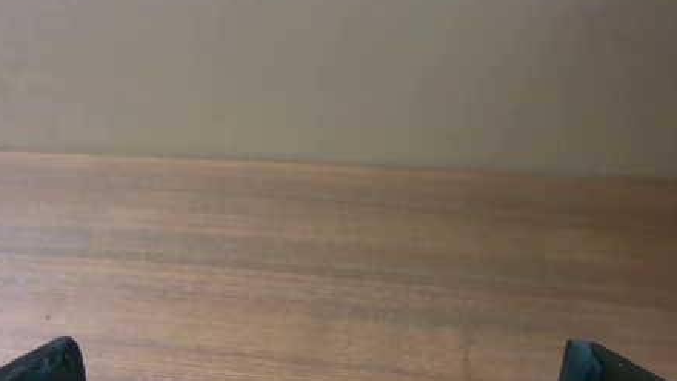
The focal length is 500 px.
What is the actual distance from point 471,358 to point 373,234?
6.74 inches

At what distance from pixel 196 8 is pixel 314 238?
0.304 meters

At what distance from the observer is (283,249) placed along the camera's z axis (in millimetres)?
464

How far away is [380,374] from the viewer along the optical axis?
1.097 ft

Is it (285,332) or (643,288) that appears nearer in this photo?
(285,332)

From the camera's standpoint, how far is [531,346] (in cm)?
36.0

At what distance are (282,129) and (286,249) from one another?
21.0 cm

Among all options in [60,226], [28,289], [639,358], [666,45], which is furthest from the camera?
[666,45]

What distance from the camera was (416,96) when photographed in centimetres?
59.3

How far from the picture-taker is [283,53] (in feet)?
1.910

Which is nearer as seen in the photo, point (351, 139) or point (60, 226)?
point (60, 226)

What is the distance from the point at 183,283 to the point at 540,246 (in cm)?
32.8

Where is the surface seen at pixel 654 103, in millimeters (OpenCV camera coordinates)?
(364, -100, 575)

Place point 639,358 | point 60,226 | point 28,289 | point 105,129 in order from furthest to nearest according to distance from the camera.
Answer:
point 105,129, point 60,226, point 28,289, point 639,358

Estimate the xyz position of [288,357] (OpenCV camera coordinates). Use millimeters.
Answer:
(-35, 116, 347)

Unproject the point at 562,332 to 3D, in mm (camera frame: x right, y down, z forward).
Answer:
(166, 105, 372)

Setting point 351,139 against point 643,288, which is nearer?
point 643,288

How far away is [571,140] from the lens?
1.982 ft

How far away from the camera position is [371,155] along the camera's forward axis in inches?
24.96

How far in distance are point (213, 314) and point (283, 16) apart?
0.346m

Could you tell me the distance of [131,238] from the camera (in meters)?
0.477

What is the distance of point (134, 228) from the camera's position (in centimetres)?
49.4

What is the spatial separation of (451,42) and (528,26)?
0.084 meters
